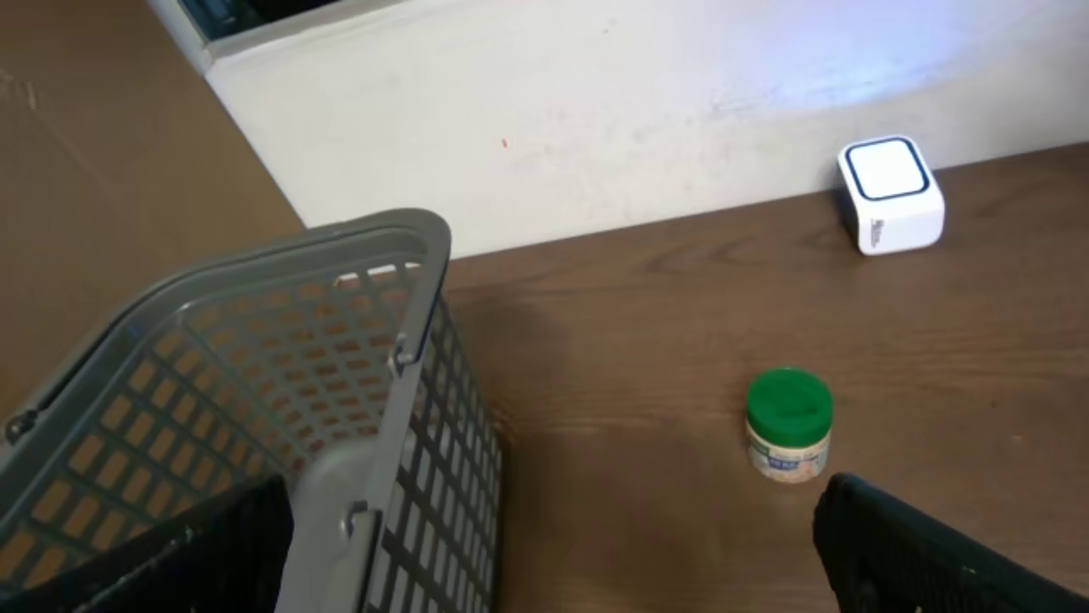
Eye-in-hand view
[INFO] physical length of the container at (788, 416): 10 cm.
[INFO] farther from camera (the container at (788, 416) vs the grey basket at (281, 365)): The grey basket.
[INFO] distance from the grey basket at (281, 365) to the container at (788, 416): 46 cm.
